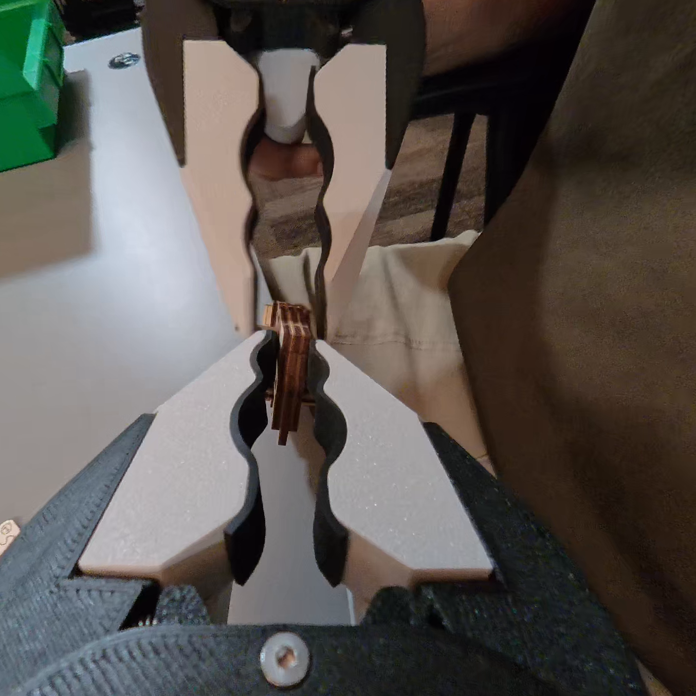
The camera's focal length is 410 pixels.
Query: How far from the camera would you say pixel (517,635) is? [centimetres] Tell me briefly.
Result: From where the picture was taken, pixel (517,635) is about 5.7 cm away.
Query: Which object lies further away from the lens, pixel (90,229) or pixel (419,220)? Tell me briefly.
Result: Of the pair pixel (90,229) and pixel (419,220), the one farther out is pixel (419,220).
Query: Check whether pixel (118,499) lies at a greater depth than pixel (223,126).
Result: no
